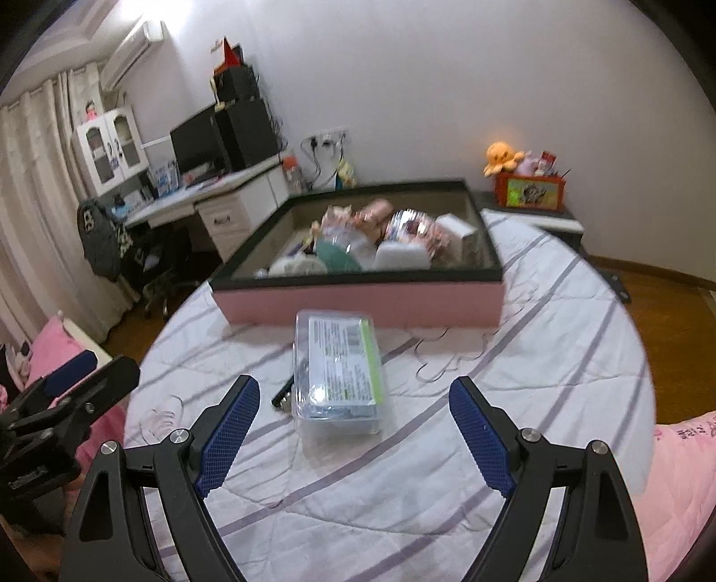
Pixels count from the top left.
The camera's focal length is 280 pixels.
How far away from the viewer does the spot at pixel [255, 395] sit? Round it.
11 centimeters

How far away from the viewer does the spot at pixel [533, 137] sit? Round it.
95 centimeters

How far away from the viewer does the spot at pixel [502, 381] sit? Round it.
18 centimeters

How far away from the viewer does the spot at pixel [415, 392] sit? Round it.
19 centimeters

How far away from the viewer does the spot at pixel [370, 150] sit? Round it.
129 centimeters

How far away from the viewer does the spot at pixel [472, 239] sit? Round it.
26 centimeters

